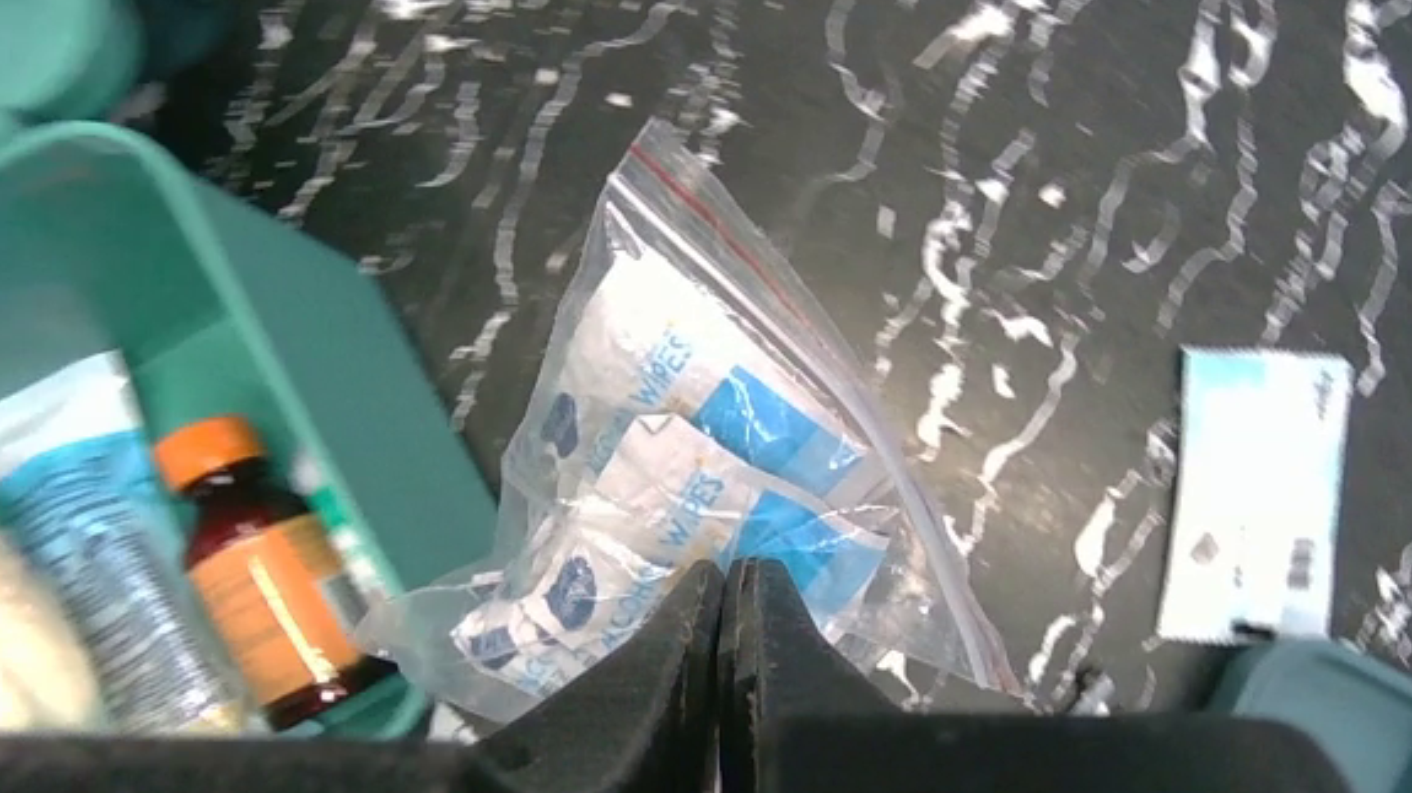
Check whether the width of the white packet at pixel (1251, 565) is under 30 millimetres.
No
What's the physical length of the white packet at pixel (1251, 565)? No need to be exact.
~100 millimetres
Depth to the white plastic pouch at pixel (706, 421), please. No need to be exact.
~143 millimetres
